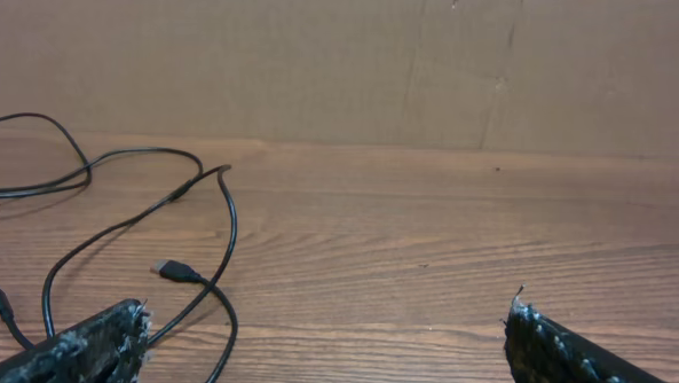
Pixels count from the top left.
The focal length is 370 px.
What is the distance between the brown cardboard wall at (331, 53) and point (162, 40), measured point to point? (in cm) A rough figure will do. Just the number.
25
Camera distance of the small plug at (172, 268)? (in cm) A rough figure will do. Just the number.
33
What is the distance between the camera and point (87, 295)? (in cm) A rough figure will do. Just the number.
30
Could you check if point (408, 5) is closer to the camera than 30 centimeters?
No
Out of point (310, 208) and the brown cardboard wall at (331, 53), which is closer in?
point (310, 208)
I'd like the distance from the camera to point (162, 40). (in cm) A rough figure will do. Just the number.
53
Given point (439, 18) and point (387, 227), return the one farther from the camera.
point (439, 18)
